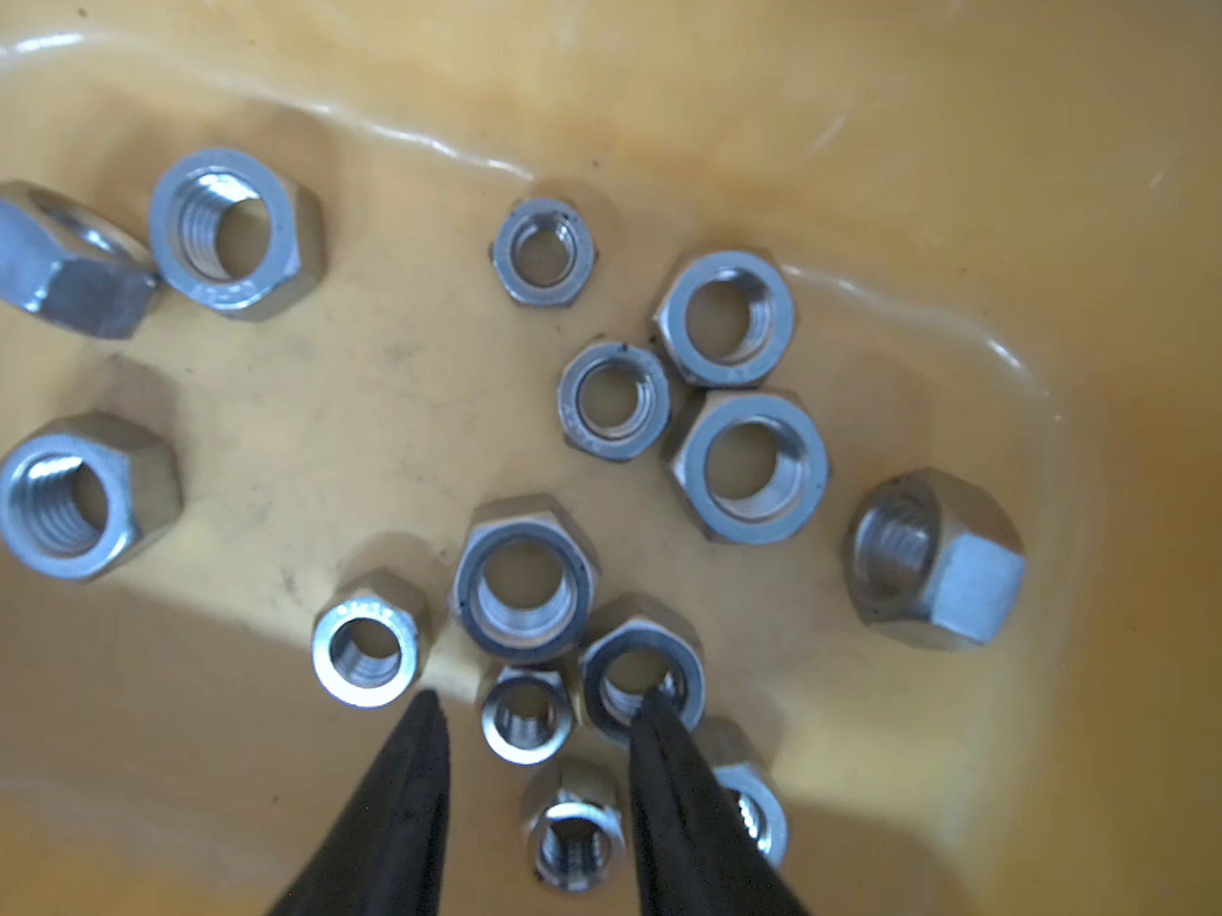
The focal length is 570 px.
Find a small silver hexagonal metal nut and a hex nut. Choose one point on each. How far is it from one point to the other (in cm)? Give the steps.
Small silver hexagonal metal nut: pixel (369, 677), depth ≈ 10.1 cm
Hex nut: pixel (71, 550), depth ≈ 9.6 cm
Gap in the image plane ≈ 5.4 cm
Depth gap = 10.1 - 9.6 = 0.5 cm
Total distance = √(gap in the image plane² + depth gap²) = √(5.4² + 0.5²) = 5.4 cm
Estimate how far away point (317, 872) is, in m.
0.061
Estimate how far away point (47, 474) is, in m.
0.097
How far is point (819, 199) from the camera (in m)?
0.092
